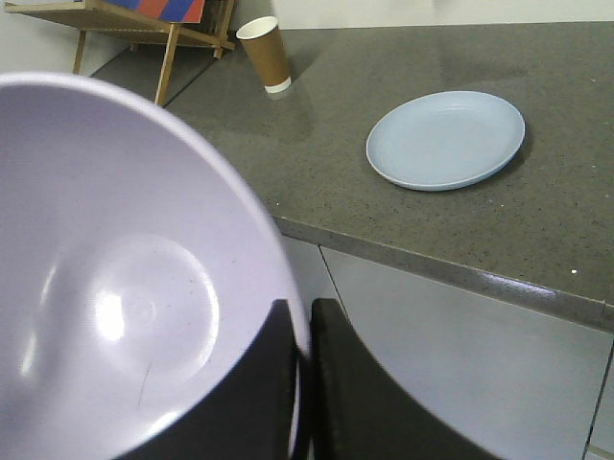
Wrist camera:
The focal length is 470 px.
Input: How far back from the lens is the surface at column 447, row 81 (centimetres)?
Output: It's 85.2 cm away.
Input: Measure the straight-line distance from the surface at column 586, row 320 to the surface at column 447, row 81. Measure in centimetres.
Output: 48.4 cm
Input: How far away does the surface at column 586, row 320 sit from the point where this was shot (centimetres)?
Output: 52.9 cm from the camera.
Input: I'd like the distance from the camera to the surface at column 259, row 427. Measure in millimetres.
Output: It's about 65 mm away.
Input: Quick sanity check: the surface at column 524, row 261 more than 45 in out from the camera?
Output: no
